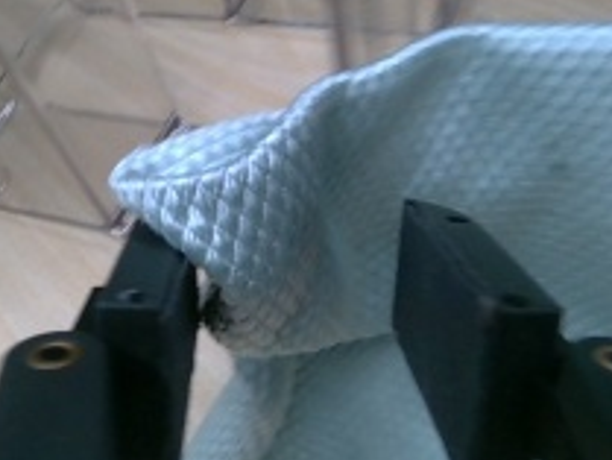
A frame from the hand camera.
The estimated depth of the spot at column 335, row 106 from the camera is 3.7 inches.
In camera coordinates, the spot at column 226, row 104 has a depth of 8.8 inches.
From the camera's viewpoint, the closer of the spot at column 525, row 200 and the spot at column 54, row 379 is the spot at column 54, row 379.
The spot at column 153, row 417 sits 2.7 inches from the camera.
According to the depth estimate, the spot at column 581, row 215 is 4.1 inches from the camera.
